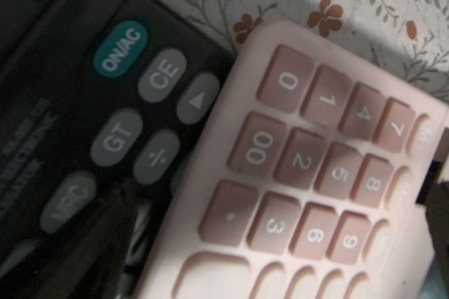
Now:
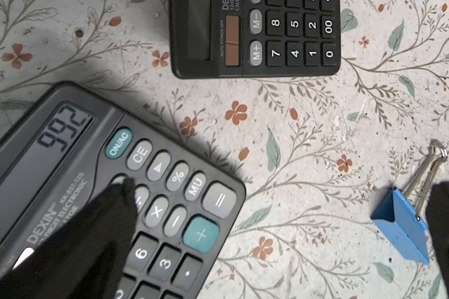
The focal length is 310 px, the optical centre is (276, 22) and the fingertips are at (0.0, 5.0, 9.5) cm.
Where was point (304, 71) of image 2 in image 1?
out of view
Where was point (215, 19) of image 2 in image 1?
out of view
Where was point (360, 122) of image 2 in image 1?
out of view
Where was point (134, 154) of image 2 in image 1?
[152, 73]
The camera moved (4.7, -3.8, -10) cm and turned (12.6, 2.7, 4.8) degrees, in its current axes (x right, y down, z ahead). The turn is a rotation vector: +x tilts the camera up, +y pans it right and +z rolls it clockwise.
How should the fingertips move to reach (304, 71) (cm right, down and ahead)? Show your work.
Match in image 1: out of view, so can't triangulate
Estimated depth ≈ 24.4 cm
Right of the camera ≈ 2.2 cm
Down from the camera ≈ 3.6 cm
Offset = (right, down, depth) - fingertips = (2.2, 3.6, 24.4) - (0.0, 5.0, 9.5) = (2.2, -1.4, 14.9) cm
Between the fingers? no
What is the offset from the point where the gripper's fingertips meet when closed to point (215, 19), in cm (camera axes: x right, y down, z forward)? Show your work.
Match in image 1: out of view, so can't triangulate
Estimated depth ≈ 21.2 cm
Right of the camera = (x - centre x) · depth / focal length = (215 - 276) · 21.2 / 310 = -4.2 cm
Down from the camera = (y - centre y) · depth / focal length = (19 - 22) · 21.2 / 310 = -0.2 cm
Offset = (right, down, depth) - fingertips = (-4.2, -0.2, 21.2) - (0.0, 5.0, 9.5) = (-4.2, -5.2, 11.7) cm
Between the fingers? no
